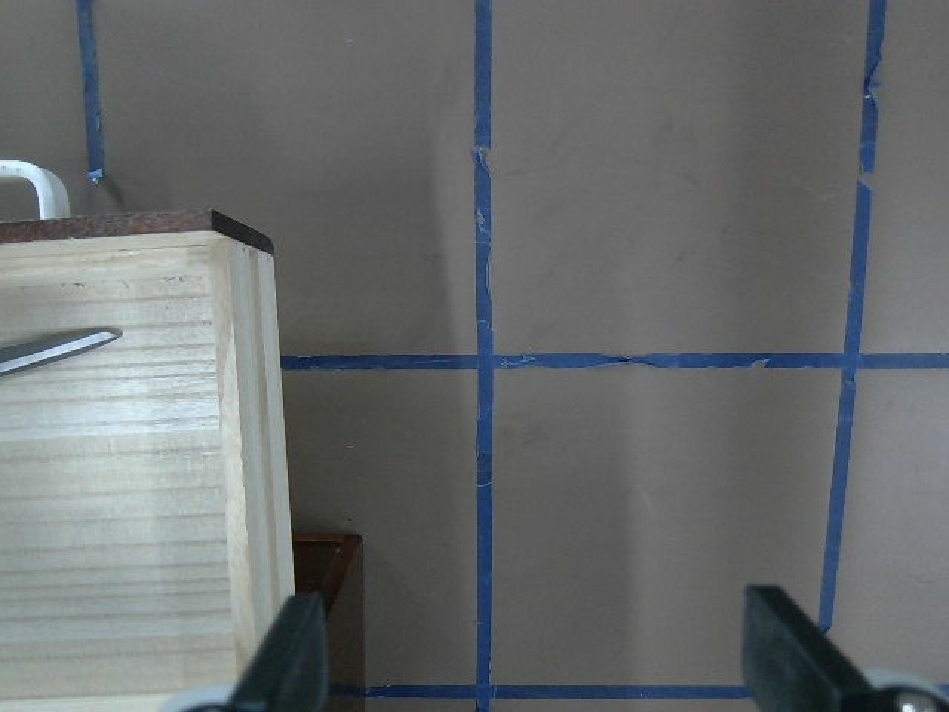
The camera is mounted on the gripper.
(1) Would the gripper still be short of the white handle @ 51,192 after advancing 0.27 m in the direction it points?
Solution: No.
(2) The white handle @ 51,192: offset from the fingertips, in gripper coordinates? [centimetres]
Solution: You'd move 20.7 cm left, 11.9 cm up and 16.4 cm forward.
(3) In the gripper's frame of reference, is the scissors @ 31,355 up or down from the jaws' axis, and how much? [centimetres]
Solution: The gripper's vertical error to the scissors @ 31,355, expressed in its own frame, is 4.2 cm up.
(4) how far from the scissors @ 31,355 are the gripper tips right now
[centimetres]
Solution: About 30.4 cm straight-line.
